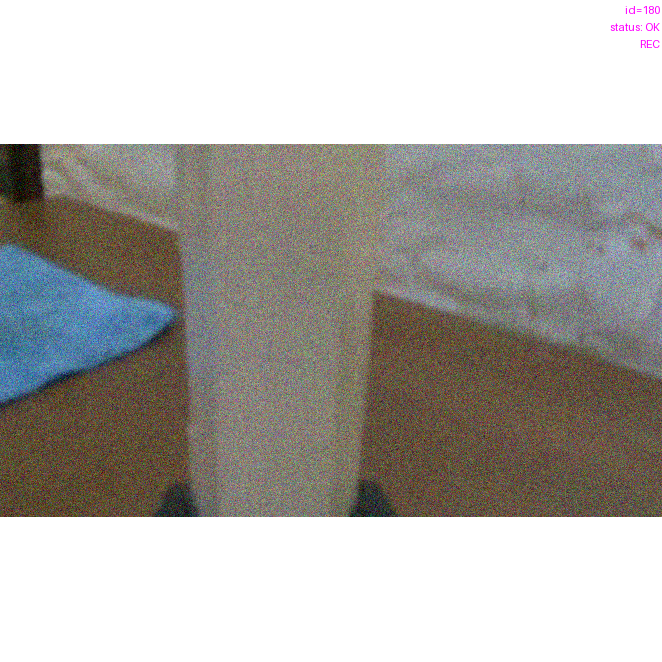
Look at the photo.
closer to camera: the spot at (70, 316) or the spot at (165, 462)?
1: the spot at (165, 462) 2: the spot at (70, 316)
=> 1: the spot at (165, 462)
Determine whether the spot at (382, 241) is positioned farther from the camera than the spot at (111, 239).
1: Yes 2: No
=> 2: No
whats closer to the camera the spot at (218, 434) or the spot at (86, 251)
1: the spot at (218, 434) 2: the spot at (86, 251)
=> 1: the spot at (218, 434)
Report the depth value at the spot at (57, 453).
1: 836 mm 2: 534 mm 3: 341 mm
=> 3: 341 mm
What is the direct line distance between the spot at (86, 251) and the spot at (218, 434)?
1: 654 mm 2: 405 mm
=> 1: 654 mm
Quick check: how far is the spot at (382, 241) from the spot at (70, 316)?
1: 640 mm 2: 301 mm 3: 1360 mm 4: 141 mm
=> 2: 301 mm
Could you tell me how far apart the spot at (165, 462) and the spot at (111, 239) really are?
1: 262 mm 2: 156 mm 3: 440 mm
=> 3: 440 mm
